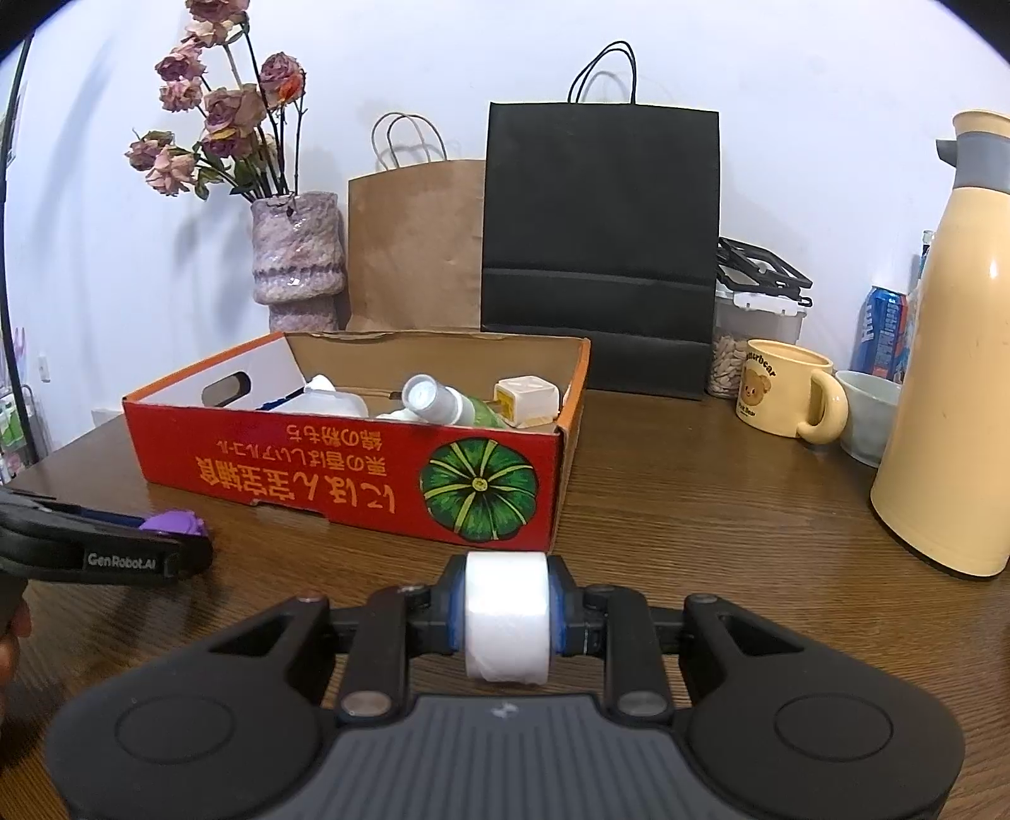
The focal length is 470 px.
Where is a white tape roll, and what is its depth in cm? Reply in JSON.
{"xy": [506, 633], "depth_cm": 9.9}
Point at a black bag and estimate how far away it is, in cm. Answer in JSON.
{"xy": [601, 200], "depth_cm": 43.5}
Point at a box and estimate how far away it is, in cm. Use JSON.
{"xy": [457, 485], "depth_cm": 23.2}
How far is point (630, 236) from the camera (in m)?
0.441
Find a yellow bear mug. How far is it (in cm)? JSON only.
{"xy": [790, 394], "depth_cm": 38.3}
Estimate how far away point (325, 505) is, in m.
0.260
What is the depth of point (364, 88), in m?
0.510
